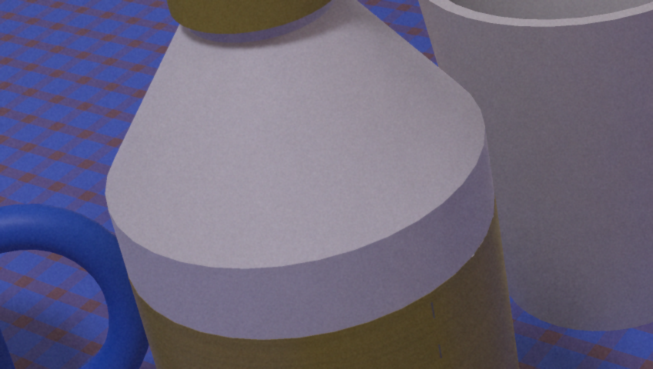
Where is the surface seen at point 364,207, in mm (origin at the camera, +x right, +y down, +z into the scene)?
(6, 4, 245)

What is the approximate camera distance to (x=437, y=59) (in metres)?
0.356

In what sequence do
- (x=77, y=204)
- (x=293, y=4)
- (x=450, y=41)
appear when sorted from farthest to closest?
(x=77, y=204) → (x=450, y=41) → (x=293, y=4)

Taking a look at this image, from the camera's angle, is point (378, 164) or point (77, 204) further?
point (77, 204)

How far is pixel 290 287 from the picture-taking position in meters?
0.246

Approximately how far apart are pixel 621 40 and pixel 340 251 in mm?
104

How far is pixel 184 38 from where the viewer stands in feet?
0.832

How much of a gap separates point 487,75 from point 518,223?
44mm

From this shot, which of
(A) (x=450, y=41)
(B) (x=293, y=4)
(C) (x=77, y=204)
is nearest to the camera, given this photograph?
(B) (x=293, y=4)

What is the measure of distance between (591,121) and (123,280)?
0.352 ft

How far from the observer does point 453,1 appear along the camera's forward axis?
1.218 feet

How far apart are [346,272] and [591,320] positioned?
0.469 feet

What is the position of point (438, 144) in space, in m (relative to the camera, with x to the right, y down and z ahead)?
(0.019, -0.007, 0.254)

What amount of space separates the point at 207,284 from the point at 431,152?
43 mm

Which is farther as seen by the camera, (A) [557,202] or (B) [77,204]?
(B) [77,204]

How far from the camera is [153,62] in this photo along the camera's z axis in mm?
535

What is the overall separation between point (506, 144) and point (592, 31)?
4.0cm

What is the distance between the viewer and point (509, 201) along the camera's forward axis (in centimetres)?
36.0

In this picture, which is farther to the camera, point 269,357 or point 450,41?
point 450,41

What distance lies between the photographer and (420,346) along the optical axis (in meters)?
0.259

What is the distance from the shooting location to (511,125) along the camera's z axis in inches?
13.44

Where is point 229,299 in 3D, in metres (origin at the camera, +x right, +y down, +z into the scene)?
(-0.016, 0.019, 0.250)

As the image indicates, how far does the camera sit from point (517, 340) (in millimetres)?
378
